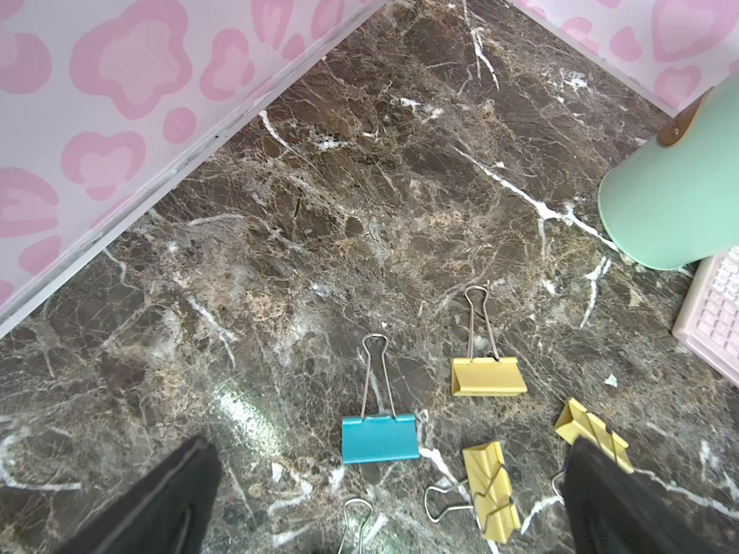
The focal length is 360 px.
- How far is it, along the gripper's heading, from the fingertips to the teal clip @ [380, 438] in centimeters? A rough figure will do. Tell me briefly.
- 10 cm or so.
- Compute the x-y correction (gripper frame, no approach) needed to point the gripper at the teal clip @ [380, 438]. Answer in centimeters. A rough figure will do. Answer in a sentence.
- The sideways and vertical offset from the gripper's axis to the teal clip @ [380, 438] is 1 cm to the left and 12 cm down.
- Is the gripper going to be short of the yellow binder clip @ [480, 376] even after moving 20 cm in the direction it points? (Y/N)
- N
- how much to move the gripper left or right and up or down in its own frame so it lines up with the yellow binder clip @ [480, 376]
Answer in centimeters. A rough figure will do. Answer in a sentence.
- The gripper should go 7 cm to the right and 11 cm down.
